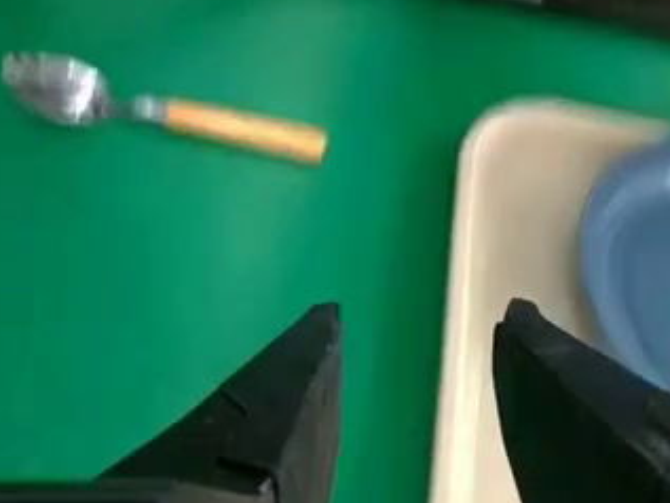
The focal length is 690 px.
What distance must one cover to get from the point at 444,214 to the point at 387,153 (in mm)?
58

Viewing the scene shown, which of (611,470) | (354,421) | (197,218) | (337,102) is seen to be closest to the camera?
(611,470)

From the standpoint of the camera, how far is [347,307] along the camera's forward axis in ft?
1.189

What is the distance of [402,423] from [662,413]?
0.268 metres

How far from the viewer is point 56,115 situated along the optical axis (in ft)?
1.365

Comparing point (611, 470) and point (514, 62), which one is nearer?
point (611, 470)

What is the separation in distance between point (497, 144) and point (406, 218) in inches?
3.17

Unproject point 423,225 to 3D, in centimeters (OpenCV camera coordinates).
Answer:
(5.3, -1.6, 40.2)

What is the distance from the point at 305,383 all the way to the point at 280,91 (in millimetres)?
401

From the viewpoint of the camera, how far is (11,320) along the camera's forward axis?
339 millimetres

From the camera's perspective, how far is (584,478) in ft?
0.233

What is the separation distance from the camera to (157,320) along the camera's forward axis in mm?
347

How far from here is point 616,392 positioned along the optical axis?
0.072m

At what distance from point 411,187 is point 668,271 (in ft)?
0.525

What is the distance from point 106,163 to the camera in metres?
0.404

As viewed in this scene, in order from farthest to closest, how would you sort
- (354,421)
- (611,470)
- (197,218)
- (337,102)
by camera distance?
1. (337,102)
2. (197,218)
3. (354,421)
4. (611,470)

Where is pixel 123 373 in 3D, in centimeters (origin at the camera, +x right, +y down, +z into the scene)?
(-9.9, 5.7, 32.8)

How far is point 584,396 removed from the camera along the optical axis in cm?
7.2

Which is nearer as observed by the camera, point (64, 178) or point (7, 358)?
point (7, 358)

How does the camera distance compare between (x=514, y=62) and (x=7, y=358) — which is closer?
(x=7, y=358)

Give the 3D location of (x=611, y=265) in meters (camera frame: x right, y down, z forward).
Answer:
(0.158, 0.008, 0.382)

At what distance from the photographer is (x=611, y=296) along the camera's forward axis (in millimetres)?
369

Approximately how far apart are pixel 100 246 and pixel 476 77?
287 millimetres
